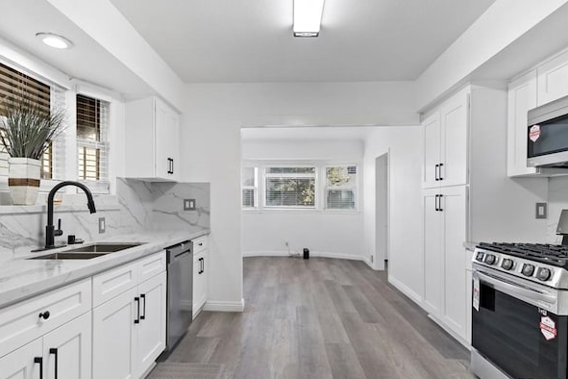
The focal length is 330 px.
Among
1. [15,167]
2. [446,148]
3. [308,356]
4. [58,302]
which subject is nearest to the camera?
[58,302]

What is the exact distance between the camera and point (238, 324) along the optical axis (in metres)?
3.22

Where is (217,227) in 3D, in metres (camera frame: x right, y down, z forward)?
(-0.75, 0.43, 3.71)

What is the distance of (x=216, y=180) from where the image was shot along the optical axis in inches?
147

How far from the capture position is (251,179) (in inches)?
288

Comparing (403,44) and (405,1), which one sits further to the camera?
(403,44)

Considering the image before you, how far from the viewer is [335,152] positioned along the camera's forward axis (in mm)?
6947

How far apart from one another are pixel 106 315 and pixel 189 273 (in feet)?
4.22

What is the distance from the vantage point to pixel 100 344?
1.65m

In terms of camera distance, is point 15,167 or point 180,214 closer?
point 15,167

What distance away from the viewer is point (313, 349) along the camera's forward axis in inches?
105

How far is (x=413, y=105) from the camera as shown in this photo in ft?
12.0

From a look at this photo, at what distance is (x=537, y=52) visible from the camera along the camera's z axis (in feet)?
7.07

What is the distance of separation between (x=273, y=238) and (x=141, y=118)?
14.9 feet

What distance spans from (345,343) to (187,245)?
5.27ft

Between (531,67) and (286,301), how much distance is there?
10.6 feet

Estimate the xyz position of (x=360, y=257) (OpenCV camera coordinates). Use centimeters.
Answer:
(156, 138, 667)

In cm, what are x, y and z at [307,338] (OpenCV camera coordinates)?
(20, 131, 289)

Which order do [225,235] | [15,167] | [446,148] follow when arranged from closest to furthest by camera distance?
[15,167] < [446,148] < [225,235]

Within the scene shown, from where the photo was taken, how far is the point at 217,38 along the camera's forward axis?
106 inches

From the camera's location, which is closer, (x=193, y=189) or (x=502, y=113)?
(x=502, y=113)

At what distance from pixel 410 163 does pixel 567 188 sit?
182cm

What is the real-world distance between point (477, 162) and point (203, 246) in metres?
2.68
